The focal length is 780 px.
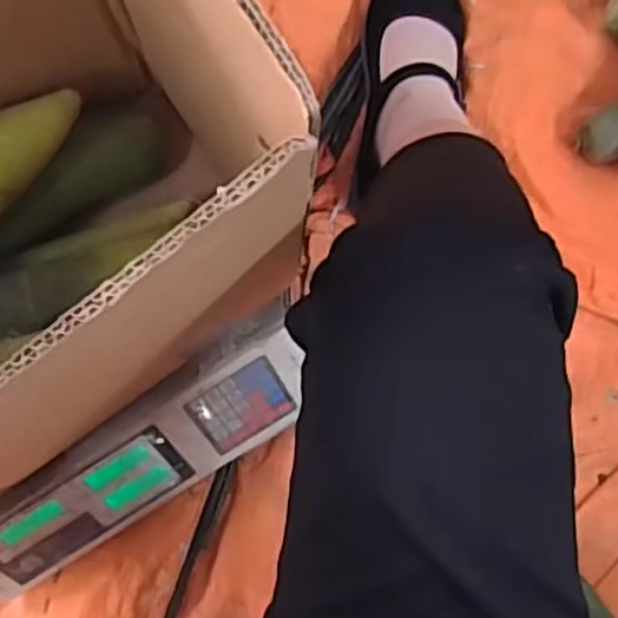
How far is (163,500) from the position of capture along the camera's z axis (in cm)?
67.8

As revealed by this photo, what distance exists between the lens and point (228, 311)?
0.576 meters

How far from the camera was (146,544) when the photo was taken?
67.1cm

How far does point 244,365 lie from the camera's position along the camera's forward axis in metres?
0.611

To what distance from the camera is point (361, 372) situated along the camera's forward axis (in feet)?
1.094

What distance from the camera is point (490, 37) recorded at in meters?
0.730

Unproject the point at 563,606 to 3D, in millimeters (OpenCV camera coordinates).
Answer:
(109, 130, 336)

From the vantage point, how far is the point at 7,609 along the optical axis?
677 millimetres

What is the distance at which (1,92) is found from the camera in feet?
1.510

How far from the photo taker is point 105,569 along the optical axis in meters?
0.663
